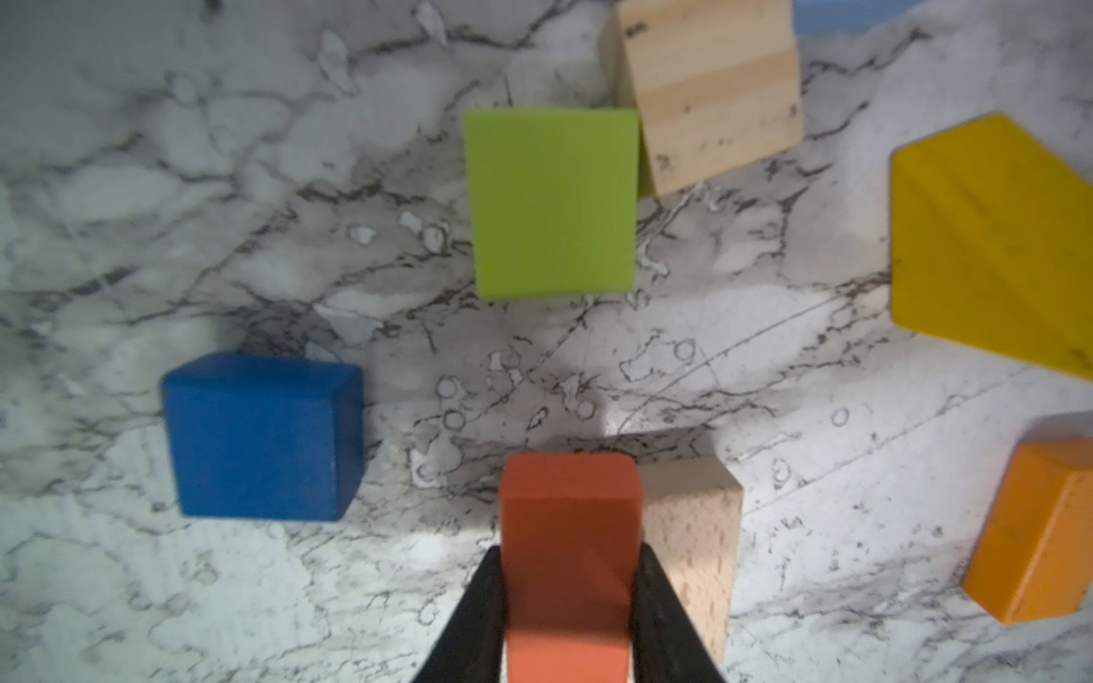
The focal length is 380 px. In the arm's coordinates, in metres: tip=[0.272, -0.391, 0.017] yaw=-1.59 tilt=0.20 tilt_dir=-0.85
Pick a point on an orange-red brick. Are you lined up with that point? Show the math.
Orange-red brick: at (568, 519)
Where the gripper would land: (558, 572)
Offset right in the picture ≈ 0.001 m
Offset up in the picture ≈ 0.022 m
Picture right, in the arm's axes = (cos(yaw), sin(yaw)) = (cos(-1.59), sin(-1.59)) = (-0.019, -1.000)
Picture up, in the arm's axes = (-sin(yaw), cos(yaw)) = (1.000, -0.019)
Move = offset right × picture right + offset up × picture up = 0.001 × (-0.019, -1.000) + 0.022 × (1.000, -0.019) = (0.022, -0.001) m
Target = tip + move = (0.272, -0.391) + (0.022, -0.001) = (0.294, -0.392) m
Length of the move = √(0.022² + (-0.001)²) = 0.022 m
Lined up (within 0.02 m)? 0.022 ≥ 0.02, so no
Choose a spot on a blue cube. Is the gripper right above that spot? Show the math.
Blue cube: at (261, 437)
Where the gripper would land: (558, 572)
Offset right in the picture ≈ -0.058 m
Offset up in the picture ≈ 0.040 m
Picture right, in the arm's axes = (cos(yaw), sin(yaw)) = (cos(-1.59), sin(-1.59)) = (-0.019, -1.000)
Picture up, in the arm's axes = (-sin(yaw), cos(yaw)) = (1.000, -0.019)
Move = offset right × picture right + offset up × picture up = -0.058 × (-0.019, -1.000) + 0.040 × (1.000, -0.019) = (0.041, 0.057) m
Target = tip + move = (0.272, -0.391) + (0.041, 0.057) = (0.313, -0.334) m
Length of the move = √(0.041² + 0.057²) = 0.070 m
Lined up (within 0.02 m)? 0.070 ≥ 0.02, so no
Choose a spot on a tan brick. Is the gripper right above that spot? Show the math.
Tan brick: at (692, 519)
Where the gripper would land: (558, 572)
Offset right in the picture ≈ 0.033 m
Offset up in the picture ≈ 0.012 m
Picture right, in the arm's axes = (cos(yaw), sin(yaw)) = (cos(-1.59), sin(-1.59)) = (-0.019, -1.000)
Picture up, in the arm's axes = (-sin(yaw), cos(yaw)) = (1.000, -0.019)
Move = offset right × picture right + offset up × picture up = 0.033 × (-0.019, -1.000) + 0.012 × (1.000, -0.019) = (0.011, -0.033) m
Target = tip + move = (0.272, -0.391) + (0.011, -0.033) = (0.283, -0.424) m
Length of the move = √(0.011² + (-0.033)²) = 0.035 m
Lined up (within 0.02 m)? 0.035 ≥ 0.02, so no
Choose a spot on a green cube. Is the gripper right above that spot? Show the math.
Green cube: at (553, 201)
Where the gripper would land: (558, 572)
Offset right in the picture ≈ -0.002 m
Offset up in the picture ≈ 0.080 m
Picture right, in the arm's axes = (cos(yaw), sin(yaw)) = (cos(-1.59), sin(-1.59)) = (-0.019, -1.000)
Picture up, in the arm's axes = (-sin(yaw), cos(yaw)) = (1.000, -0.019)
Move = offset right × picture right + offset up × picture up = -0.002 × (-0.019, -1.000) + 0.080 × (1.000, -0.019) = (0.080, 0.000) m
Target = tip + move = (0.272, -0.391) + (0.080, 0.000) = (0.352, -0.391) m
Length of the move = √(0.080² + 0.000²) = 0.080 m
Lined up (within 0.02 m)? 0.080 ≥ 0.02, so no
